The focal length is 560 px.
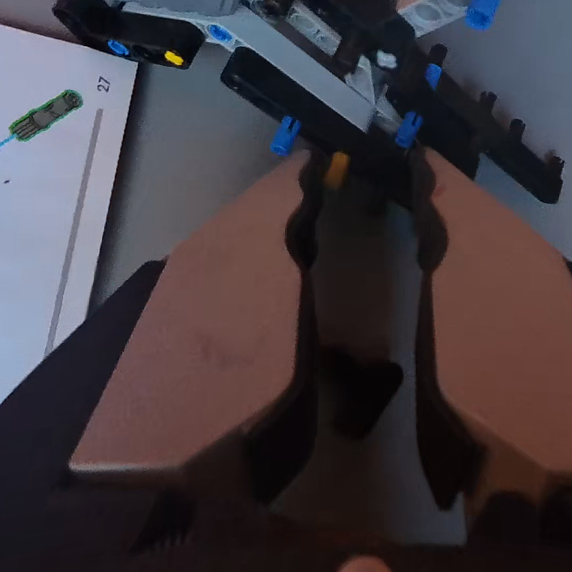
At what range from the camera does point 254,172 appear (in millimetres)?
148

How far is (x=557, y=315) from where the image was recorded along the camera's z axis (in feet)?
0.262

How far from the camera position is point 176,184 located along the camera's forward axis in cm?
14.2

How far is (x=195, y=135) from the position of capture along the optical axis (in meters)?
0.143

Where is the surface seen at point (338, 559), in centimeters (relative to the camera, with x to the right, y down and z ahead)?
(0.6, 2.5, 5.7)

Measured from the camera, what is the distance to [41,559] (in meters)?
0.065

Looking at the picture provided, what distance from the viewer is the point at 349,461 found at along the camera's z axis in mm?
156

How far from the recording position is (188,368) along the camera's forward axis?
0.265 ft

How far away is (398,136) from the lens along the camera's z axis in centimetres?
13.3

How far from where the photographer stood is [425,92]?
0.133 meters
